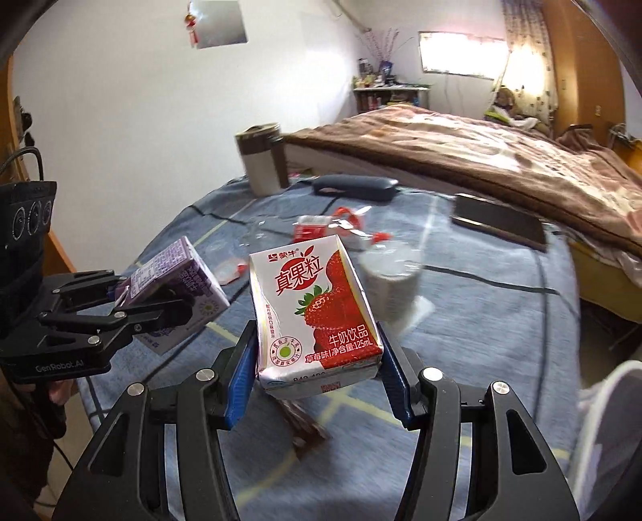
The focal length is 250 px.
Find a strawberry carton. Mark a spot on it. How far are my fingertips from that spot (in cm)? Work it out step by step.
Where the fingertips would meet: at (316, 334), depth ≈ 12.9 cm
Strawberry carton: at (319, 342), depth ≈ 9.5 cm
Forward = object depth - fingertip depth = 9.5 - 12.9 = -3.4 cm
Right of the fingertips ≈ 0.1 cm
Down from the fingertips ≈ -0.6 cm
Straight-line distance = sqrt(forward^2 + right^2 + down^2) = sqrt((-3.4)^2 + 0.1^2 + (-0.6)^2) = 3.5 cm
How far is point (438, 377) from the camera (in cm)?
7.2
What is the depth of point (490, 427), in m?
0.049
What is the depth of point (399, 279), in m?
0.166
